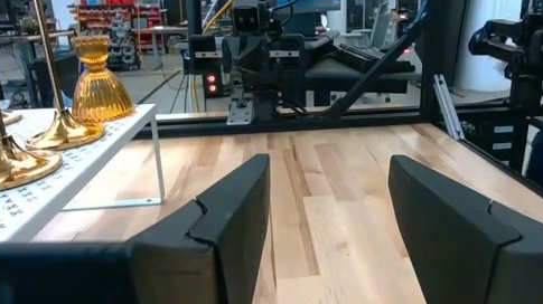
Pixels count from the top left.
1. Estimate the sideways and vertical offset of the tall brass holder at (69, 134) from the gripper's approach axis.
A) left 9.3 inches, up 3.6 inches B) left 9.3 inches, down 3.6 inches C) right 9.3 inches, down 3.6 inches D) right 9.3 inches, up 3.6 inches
B)
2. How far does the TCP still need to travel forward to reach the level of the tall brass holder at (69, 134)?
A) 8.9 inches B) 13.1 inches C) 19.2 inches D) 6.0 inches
A)
